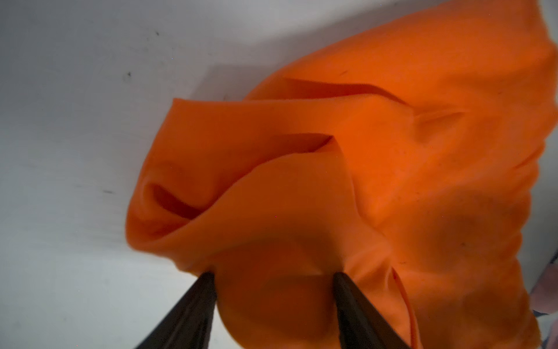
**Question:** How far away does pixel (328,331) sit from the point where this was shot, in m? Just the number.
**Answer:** 0.085

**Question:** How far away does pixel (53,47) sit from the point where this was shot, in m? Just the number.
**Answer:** 0.076

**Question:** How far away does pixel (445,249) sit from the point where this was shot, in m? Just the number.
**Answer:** 0.129

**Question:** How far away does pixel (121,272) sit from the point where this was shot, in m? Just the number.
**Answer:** 0.103

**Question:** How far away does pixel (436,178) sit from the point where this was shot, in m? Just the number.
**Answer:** 0.112

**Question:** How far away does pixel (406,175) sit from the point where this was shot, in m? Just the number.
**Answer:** 0.104

